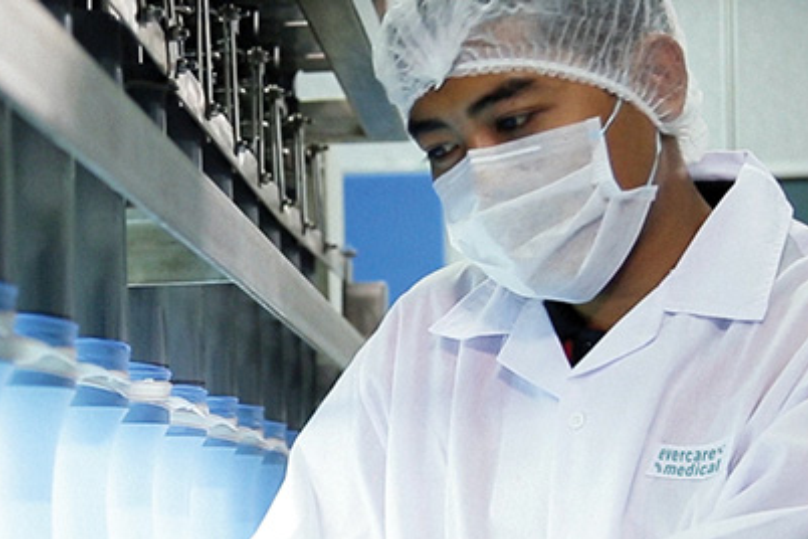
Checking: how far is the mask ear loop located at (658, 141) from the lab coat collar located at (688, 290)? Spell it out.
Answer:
twelve centimetres
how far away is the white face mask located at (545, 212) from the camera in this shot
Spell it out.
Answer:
one hundred forty-seven centimetres
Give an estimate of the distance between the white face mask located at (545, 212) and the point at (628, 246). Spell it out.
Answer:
seven centimetres
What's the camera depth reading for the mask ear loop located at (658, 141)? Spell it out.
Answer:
one hundred fifty centimetres
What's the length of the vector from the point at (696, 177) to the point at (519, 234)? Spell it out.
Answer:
nineteen centimetres
